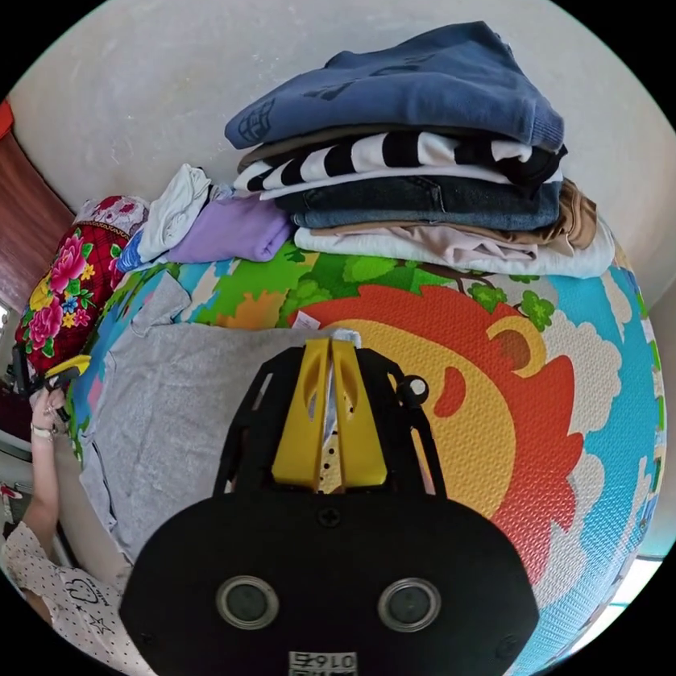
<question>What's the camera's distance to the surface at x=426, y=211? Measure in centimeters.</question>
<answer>Estimated at 25.5 cm.</answer>
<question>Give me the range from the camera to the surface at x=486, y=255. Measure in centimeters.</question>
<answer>About 25.8 cm.</answer>
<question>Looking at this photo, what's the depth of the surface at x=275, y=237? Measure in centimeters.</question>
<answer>42.9 cm from the camera.</answer>
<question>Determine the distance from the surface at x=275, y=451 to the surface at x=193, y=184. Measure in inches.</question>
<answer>The distance is about 34.5 in.</answer>
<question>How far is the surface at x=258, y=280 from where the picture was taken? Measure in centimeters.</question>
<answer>Roughly 41.5 cm.</answer>
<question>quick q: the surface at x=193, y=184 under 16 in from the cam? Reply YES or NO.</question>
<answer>NO.</answer>
